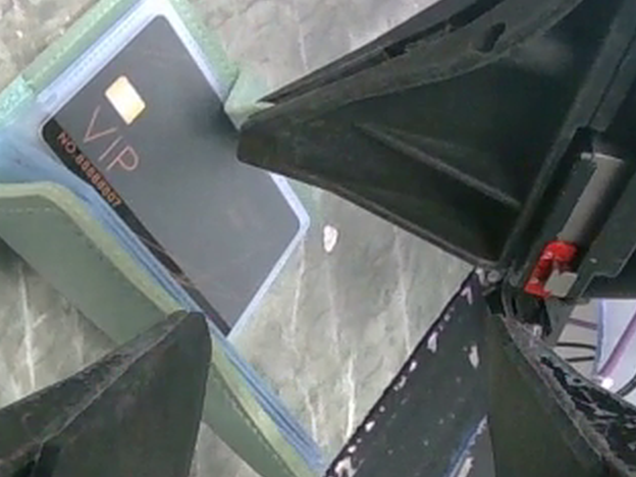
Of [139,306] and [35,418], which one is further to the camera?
[139,306]

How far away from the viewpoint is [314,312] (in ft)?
0.982

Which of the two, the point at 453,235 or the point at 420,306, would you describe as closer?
the point at 453,235

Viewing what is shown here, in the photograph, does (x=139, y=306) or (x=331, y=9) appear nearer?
(x=139, y=306)

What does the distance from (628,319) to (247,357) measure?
0.387 m

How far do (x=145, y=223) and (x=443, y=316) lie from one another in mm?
189

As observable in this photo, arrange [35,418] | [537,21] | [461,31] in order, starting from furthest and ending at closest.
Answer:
1. [461,31]
2. [537,21]
3. [35,418]

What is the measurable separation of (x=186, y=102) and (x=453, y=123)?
0.268 ft

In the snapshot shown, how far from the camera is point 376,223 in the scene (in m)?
0.334

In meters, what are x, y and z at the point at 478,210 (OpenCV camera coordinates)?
(0.044, -0.008, 0.215)

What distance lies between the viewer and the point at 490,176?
0.203m

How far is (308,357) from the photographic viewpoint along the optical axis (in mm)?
296

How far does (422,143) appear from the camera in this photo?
0.207 m

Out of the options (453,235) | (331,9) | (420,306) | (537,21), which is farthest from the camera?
(420,306)

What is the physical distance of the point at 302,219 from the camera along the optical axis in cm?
29.3

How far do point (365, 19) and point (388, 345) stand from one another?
138 millimetres

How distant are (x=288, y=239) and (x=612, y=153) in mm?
131

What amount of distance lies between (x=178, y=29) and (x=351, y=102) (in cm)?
6.4

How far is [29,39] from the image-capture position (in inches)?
8.31

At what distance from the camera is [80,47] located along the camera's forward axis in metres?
0.214

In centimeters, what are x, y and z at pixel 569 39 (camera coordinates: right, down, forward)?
(5.6, -4.4, 17.4)

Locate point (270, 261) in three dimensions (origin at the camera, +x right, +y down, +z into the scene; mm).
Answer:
(-16, 8, 272)

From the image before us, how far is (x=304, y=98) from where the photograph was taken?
0.211m
